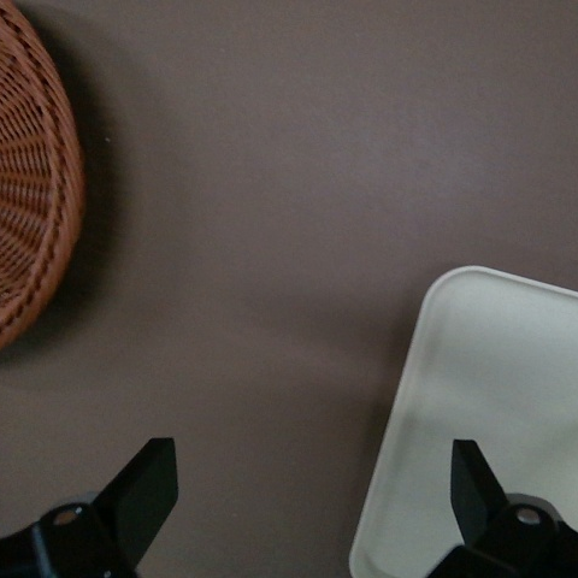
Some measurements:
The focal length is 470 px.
How should I move, left or right, to get my gripper in line with the cream tray at pixel <506, 360>?
(A) right (B) left
A
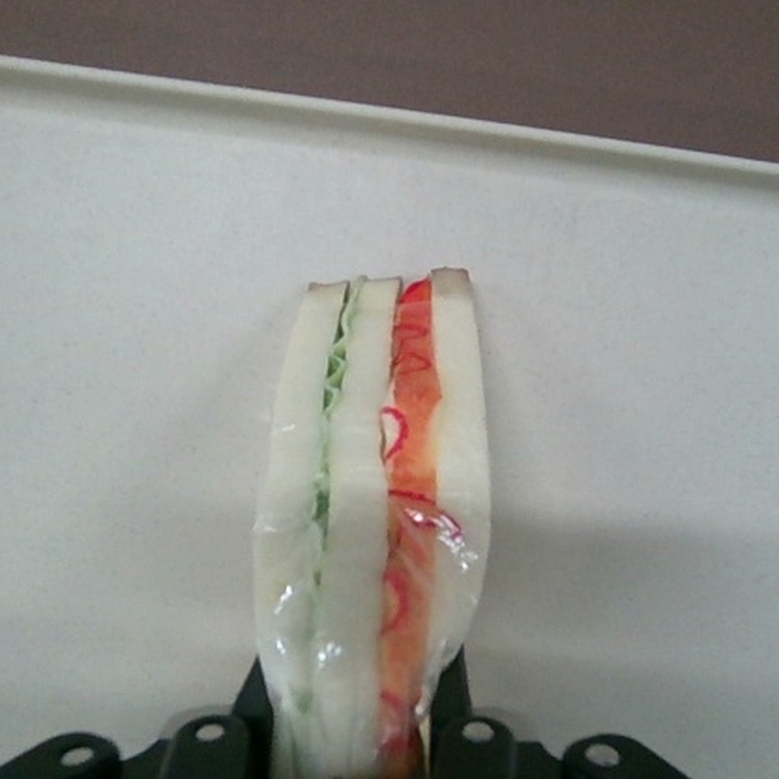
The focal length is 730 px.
How should I move, left or right, to get my gripper in line with the cream tray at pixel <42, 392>?
(A) right (B) left
B
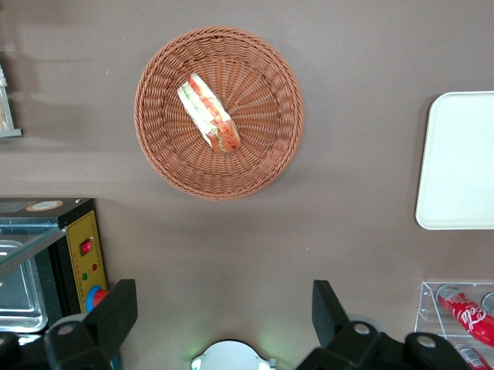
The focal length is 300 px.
How should I move, left or right, to get my gripper in line with the basket at pixel <258, 116>?
(A) left (B) right
B
